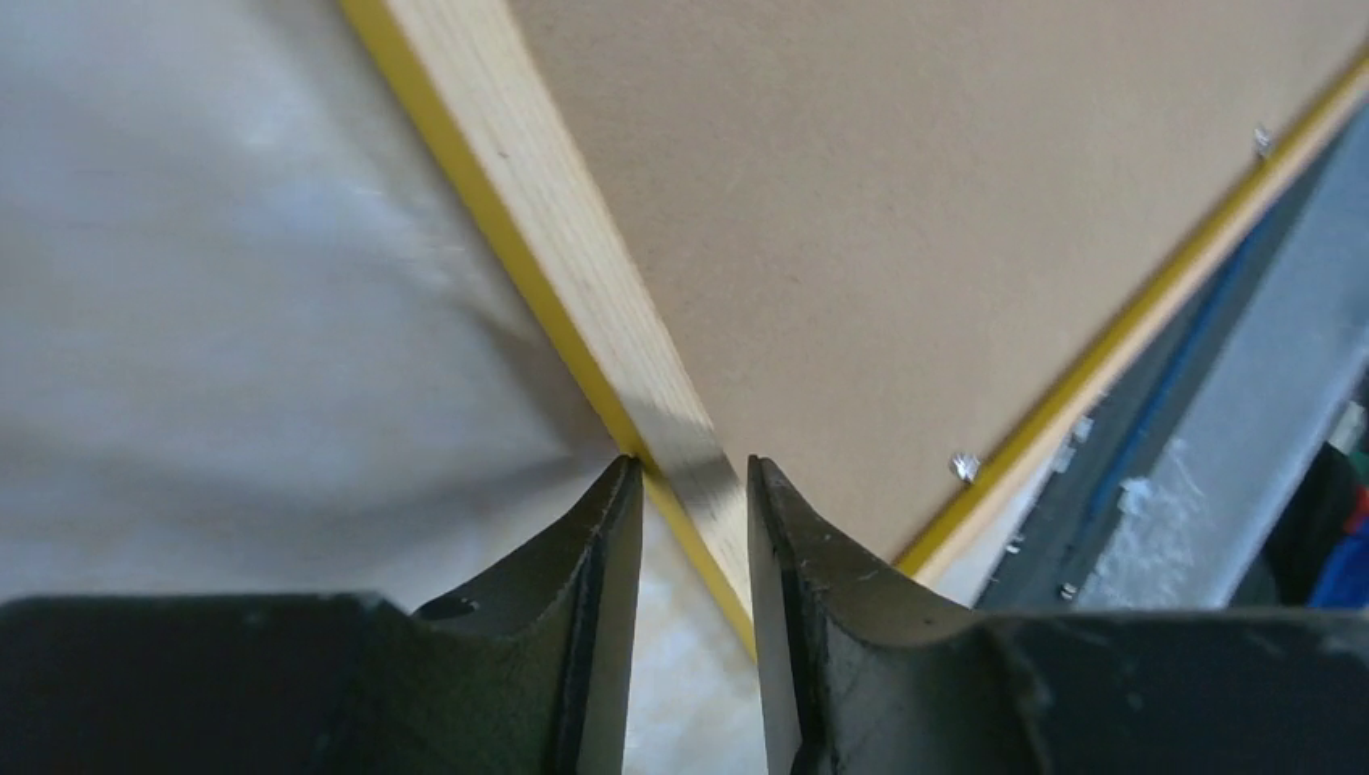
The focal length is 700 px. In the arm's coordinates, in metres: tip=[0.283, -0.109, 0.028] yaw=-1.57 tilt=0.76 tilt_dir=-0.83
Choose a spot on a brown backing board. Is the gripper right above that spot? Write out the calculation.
Brown backing board: at (904, 178)
Spot straight below the gripper: (675, 463)
Gap right in the image ≈ 0.072 m
Gap up in the image ≈ 0.057 m
Image right, in the arm's axes = (cos(yaw), sin(yaw)) = (cos(-1.57), sin(-1.57)) = (0.001, -1.000)
Image up, in the arm's axes = (-sin(yaw), cos(yaw)) = (1.000, 0.001)
Move = gap right × image right + gap up × image up = 0.072 × (0.001, -1.000) + 0.057 × (1.000, 0.001) = (0.057, -0.072) m
New position = tip + move = (0.283, -0.109) + (0.057, -0.072) = (0.340, -0.181) m
Distance to move = √(0.057² + (-0.072)²) = 0.092 m
Lined up (within 0.02 m)? 0.092 ≥ 0.02, so no
